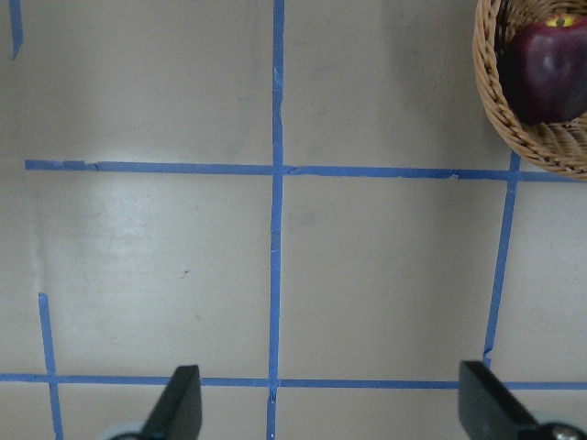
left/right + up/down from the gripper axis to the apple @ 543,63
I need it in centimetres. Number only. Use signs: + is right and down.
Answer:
[18.1, -16.3]
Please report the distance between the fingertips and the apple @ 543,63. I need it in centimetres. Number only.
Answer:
31.0
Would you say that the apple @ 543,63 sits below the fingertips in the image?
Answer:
no
